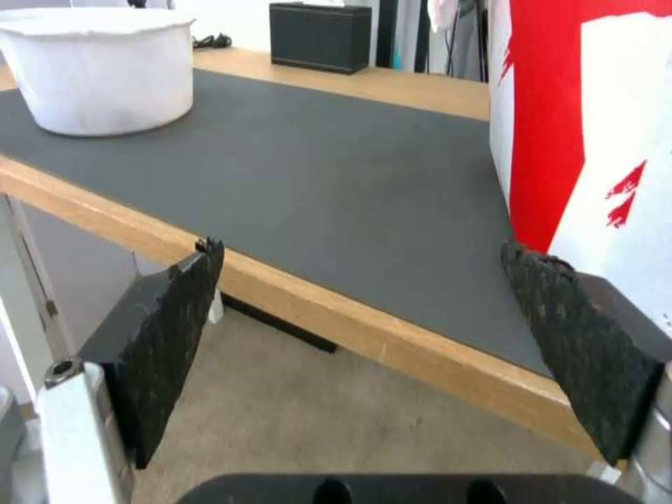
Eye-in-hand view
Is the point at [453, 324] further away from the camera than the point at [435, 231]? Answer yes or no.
no
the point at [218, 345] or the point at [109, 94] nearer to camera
the point at [109, 94]
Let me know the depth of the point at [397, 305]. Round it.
26 centimeters
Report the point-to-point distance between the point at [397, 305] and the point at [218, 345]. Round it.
119 centimeters
